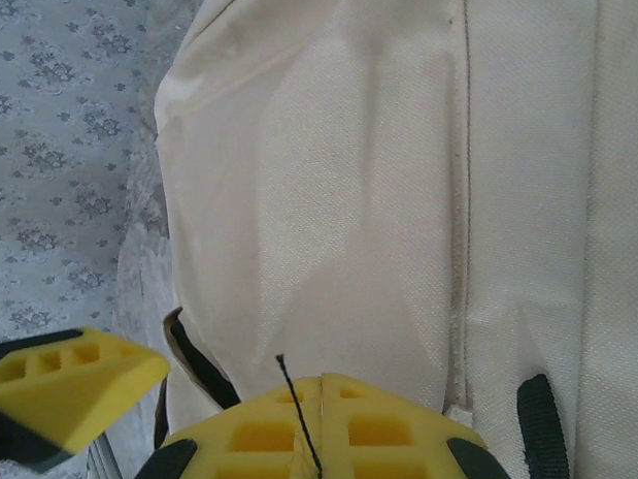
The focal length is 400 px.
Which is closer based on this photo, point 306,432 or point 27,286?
point 306,432

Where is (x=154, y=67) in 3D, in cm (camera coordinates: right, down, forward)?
(-20.3, -21.1, 49.2)

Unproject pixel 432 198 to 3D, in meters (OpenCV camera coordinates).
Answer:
(0.038, -0.013, 0.134)

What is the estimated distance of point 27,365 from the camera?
0.152 metres

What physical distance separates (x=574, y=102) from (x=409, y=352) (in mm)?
87

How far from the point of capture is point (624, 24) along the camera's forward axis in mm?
105

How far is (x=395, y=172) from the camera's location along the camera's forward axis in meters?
0.143

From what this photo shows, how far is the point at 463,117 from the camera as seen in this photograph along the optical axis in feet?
0.427

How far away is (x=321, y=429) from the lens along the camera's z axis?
6.6 centimetres

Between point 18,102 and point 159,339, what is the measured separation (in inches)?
13.97

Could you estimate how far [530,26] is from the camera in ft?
0.389

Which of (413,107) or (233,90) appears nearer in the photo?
(413,107)

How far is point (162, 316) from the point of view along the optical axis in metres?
0.431

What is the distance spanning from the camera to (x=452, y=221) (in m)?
0.130

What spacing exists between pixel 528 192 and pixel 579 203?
14 mm

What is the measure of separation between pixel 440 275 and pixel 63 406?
0.153 meters

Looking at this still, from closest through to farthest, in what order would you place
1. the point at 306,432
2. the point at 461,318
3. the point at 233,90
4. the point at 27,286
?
the point at 306,432, the point at 461,318, the point at 233,90, the point at 27,286
